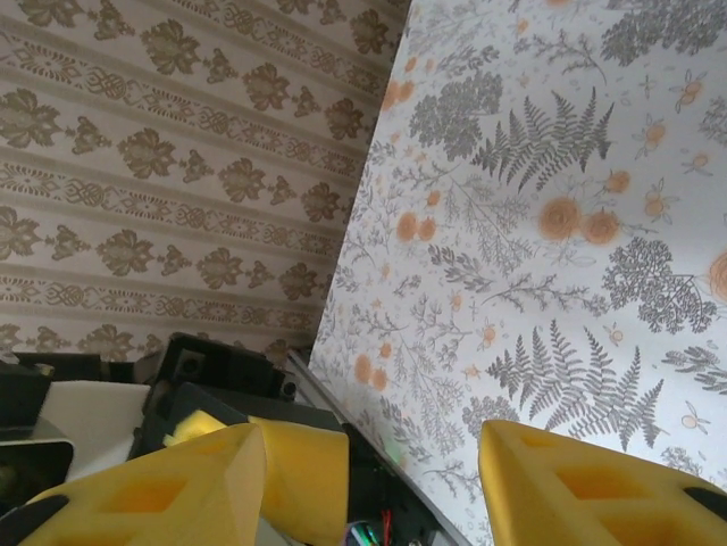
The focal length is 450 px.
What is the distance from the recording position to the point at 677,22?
1.135ft

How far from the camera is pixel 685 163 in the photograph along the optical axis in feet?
1.07

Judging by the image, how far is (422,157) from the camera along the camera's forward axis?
58.0cm

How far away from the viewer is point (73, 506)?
0.199 ft

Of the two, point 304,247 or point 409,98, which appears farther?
point 304,247

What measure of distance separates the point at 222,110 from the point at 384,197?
265 millimetres

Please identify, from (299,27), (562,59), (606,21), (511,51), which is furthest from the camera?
(299,27)

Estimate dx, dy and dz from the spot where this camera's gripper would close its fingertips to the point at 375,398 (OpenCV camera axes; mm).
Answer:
(10, 130, 489)

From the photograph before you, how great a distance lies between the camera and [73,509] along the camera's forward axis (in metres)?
0.06

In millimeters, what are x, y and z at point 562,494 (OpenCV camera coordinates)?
(28, 31, 62)

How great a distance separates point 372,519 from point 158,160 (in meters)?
0.54

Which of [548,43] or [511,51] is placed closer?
[548,43]

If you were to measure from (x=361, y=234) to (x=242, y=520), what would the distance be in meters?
0.60

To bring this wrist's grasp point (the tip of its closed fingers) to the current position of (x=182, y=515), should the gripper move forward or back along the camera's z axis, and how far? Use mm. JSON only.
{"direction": "back", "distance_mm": 35}

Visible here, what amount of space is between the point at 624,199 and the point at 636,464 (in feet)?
1.14

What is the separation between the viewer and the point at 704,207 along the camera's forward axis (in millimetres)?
312

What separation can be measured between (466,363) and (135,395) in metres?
0.35

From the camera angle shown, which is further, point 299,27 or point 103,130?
point 299,27

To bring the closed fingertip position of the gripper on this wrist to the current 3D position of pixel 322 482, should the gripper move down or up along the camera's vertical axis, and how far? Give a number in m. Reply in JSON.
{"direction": "down", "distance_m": 0.023}

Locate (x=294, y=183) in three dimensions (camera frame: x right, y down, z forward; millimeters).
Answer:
(-117, -144, 722)

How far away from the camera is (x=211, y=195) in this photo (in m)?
0.66

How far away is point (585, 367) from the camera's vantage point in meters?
0.36

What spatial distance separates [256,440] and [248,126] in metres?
0.64

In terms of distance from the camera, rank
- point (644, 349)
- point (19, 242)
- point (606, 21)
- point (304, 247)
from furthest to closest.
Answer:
point (304, 247)
point (19, 242)
point (606, 21)
point (644, 349)

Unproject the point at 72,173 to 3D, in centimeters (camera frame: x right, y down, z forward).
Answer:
(-37.9, -12.7, 56.4)

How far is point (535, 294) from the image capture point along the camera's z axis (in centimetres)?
41.3

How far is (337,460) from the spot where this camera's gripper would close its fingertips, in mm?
44
